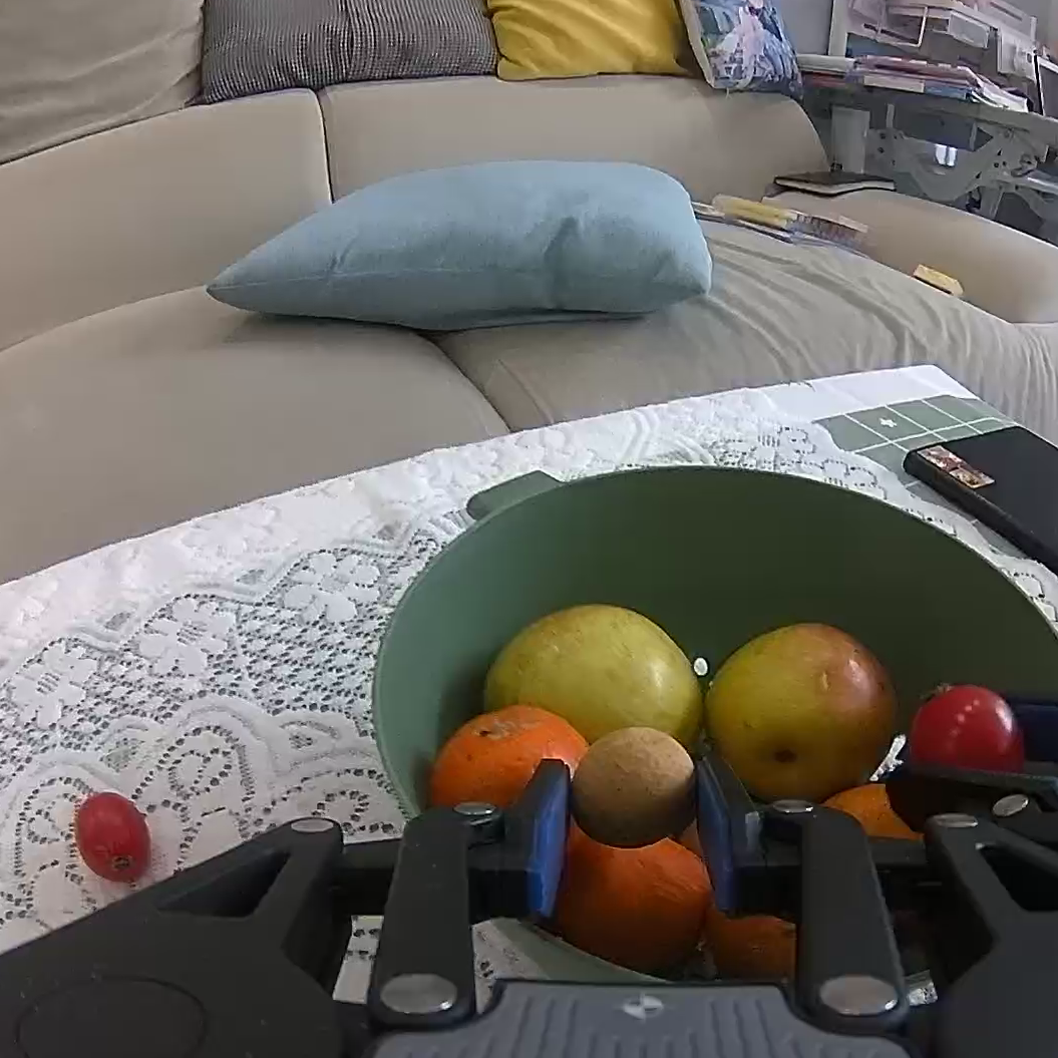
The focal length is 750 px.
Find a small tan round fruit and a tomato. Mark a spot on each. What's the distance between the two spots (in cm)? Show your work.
Small tan round fruit: at (634, 777), depth ≈ 14.4 cm
Tomato: at (963, 727), depth ≈ 16.7 cm
Gap in the image plane ≈ 7.9 cm
Depth gap = 16.7 − 14.4 = 2.3 cm
Distance = √(gap in the image plane² + depth gap²) = √(7.9² + 2.3²) = 8.2 cm
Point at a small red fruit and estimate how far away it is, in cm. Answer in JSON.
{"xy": [110, 831], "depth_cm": 19.1}
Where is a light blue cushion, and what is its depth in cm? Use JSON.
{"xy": [499, 243], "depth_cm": 57.1}
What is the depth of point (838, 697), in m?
0.217
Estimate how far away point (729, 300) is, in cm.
70.5
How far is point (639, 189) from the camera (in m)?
0.653
